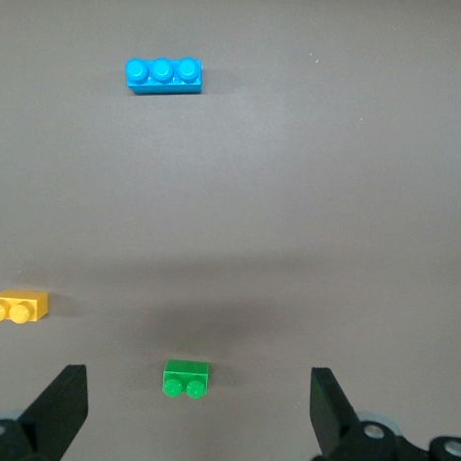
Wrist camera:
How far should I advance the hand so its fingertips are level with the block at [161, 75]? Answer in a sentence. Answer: Projected onto the approach axis, the distance from the fingertips to the block at [161, 75] comes to 319 millimetres.
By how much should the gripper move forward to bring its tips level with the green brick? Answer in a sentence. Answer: Along the gripper's pointing direction, the green brick lies ahead of the fingertips by 352 millimetres.
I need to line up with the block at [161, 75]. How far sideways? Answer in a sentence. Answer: The horizontal offset in the image from the tool tip to the block at [161, 75] is 68 millimetres to the left.
